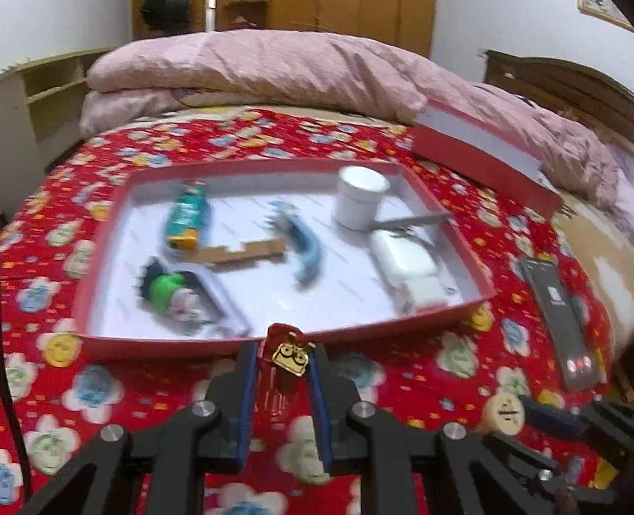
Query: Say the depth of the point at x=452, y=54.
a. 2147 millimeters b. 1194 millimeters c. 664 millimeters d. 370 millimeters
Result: a. 2147 millimeters
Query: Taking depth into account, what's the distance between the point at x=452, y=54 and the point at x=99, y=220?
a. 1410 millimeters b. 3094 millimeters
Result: b. 3094 millimeters
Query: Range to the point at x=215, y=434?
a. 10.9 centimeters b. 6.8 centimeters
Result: b. 6.8 centimeters
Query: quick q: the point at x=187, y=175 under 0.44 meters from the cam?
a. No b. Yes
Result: b. Yes
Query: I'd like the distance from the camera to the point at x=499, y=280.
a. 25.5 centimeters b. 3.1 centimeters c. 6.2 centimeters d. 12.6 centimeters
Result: a. 25.5 centimeters
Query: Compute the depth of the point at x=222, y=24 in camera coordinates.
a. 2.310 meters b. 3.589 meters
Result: a. 2.310 meters
